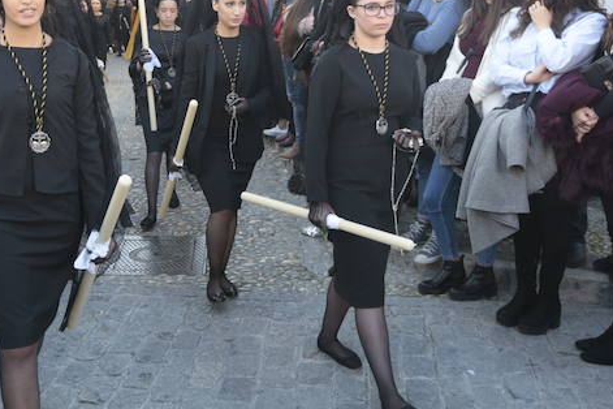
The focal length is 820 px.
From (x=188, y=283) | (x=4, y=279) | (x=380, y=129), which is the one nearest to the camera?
(x=4, y=279)

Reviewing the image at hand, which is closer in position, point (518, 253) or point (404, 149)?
point (404, 149)

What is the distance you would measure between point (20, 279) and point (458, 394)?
2.13 m

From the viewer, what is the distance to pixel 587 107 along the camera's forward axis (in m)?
4.16

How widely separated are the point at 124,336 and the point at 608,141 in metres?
2.64

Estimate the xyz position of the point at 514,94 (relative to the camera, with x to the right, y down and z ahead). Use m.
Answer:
(1.11, -0.60, 4.56)

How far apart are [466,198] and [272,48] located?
140 cm

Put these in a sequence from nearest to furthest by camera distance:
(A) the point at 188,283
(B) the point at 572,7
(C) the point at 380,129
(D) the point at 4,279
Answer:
(D) the point at 4,279 → (C) the point at 380,129 → (B) the point at 572,7 → (A) the point at 188,283

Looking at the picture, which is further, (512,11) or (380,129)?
(512,11)

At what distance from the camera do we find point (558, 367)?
168 inches

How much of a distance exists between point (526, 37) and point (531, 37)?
0.03 meters

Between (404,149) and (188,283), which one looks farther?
(188,283)

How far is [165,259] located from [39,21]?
301cm

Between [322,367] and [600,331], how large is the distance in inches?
63.3

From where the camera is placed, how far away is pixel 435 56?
5849mm

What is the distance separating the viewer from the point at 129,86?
14.7 meters

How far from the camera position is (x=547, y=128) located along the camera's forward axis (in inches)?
169

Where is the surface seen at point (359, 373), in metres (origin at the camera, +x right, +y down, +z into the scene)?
(0.24, 0.80, 4.10)

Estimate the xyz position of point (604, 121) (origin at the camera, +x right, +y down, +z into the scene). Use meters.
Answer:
(1.43, -0.41, 4.17)

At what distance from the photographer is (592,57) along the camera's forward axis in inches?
170

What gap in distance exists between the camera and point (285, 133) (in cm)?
909

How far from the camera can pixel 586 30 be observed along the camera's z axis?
426cm

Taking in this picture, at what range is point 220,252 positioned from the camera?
4811mm
